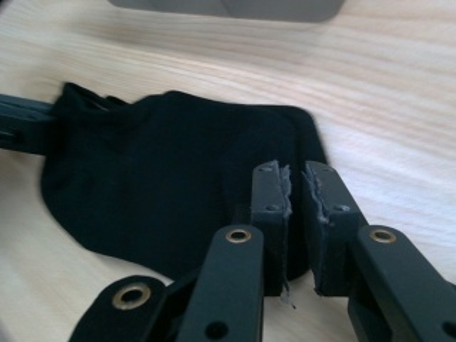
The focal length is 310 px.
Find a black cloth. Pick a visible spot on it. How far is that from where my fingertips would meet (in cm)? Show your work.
Where the fingertips would meet: pixel (291, 194), depth: about 11.2 cm
Black cloth: pixel (153, 160), depth: about 16.4 cm
Forward = object depth - fingertip depth = 16.4 - 11.2 = 5.2 cm
Right of the fingertips: about -6.9 cm
Down from the fingertips: about -1.4 cm
Total distance = sqrt(forward^2 + right^2 + down^2) = sqrt(5.2^2 + (-6.9)^2 + (-1.4)^2) = 8.8 cm
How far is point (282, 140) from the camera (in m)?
0.133
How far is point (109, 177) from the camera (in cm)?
17.1
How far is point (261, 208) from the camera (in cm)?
7.8
